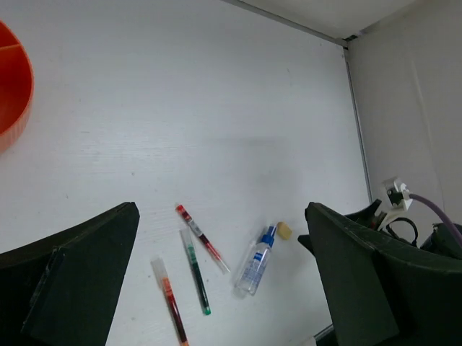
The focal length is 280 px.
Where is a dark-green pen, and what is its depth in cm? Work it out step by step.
Pixel: (188, 243)
Edge pixels: (184, 229), (207, 314)
Span in the image = √((207 - 184)² + (314 - 229)²) = 88 px
Actual span ≈ 13.8 cm
Distance = focal length · actual span / span in the image = 280 · 13.8 / 88 = 43.9 cm
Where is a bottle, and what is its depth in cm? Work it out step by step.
Pixel: (249, 281)
Edge pixels: (244, 292), (271, 225)
Span in the image = √((271 - 244)² + (292 - 225)²) = 72 px
Actual span ≈ 12.8 cm
Distance = focal length · actual span / span in the image = 280 · 12.8 / 72 = 49.8 cm
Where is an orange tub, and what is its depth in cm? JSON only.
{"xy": [16, 75], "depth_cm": 28.2}
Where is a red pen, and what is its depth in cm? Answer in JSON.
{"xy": [217, 257], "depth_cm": 46.4}
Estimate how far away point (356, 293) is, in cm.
9.1
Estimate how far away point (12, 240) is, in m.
0.313
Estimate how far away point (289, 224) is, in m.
0.582
